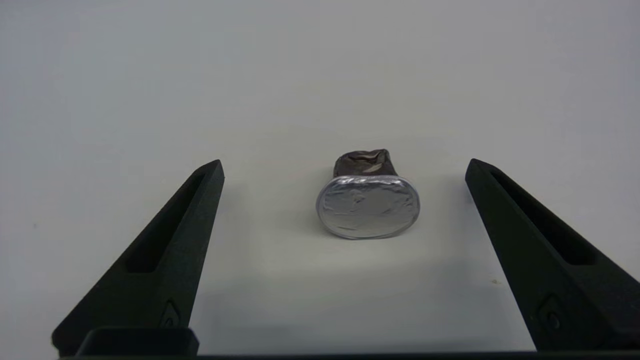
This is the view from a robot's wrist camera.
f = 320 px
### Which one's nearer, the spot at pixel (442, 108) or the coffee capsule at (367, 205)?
The coffee capsule at (367, 205)

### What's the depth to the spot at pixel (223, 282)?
131mm

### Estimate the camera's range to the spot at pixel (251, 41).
175mm

